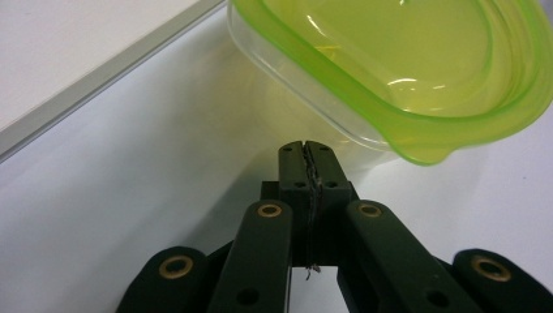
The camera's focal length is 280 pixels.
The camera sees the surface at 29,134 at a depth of 104 millimeters.
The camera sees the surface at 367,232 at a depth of 64 millimeters.
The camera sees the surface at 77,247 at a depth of 96 millimeters.
